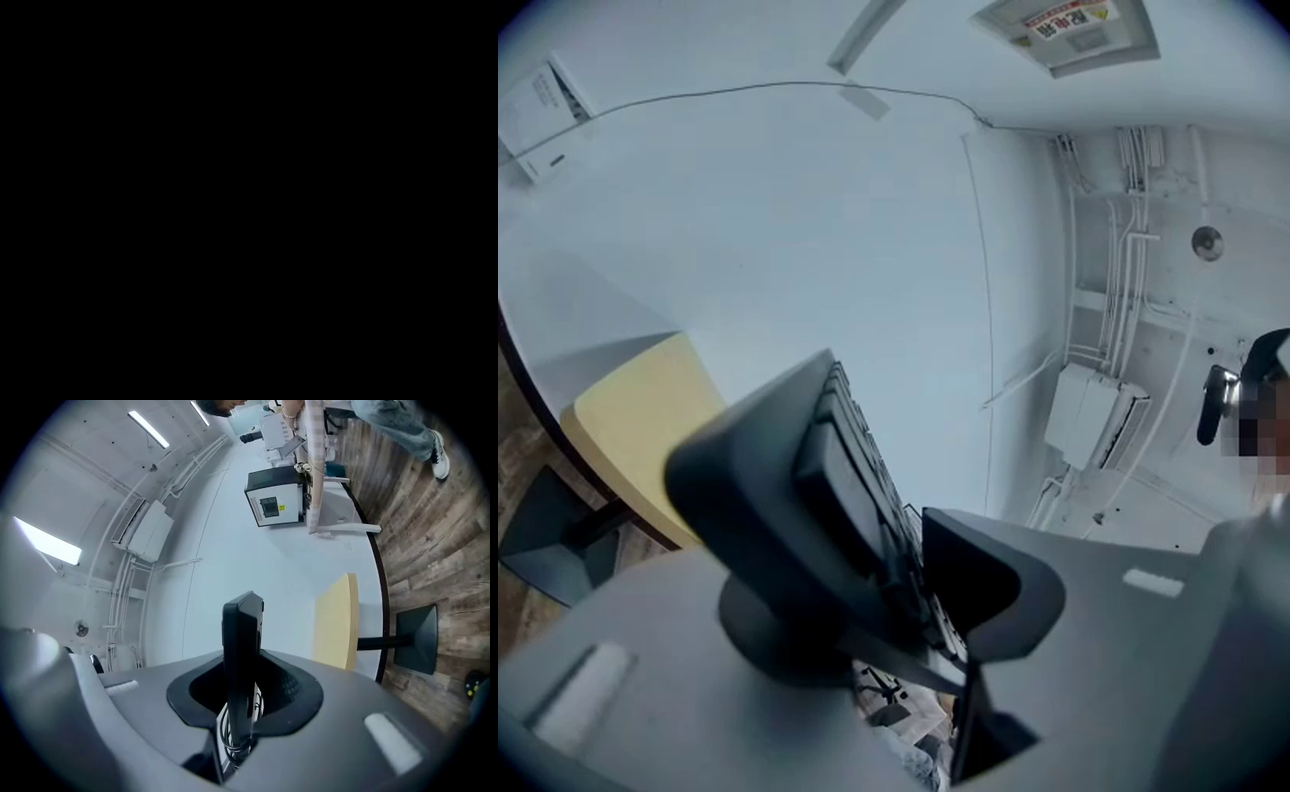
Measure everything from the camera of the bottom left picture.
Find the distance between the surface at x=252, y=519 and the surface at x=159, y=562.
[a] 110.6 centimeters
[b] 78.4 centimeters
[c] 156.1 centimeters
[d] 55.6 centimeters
d
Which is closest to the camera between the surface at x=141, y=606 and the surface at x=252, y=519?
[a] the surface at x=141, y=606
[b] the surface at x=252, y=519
b
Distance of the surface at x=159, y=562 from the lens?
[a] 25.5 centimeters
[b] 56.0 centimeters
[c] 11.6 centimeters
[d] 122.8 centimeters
b
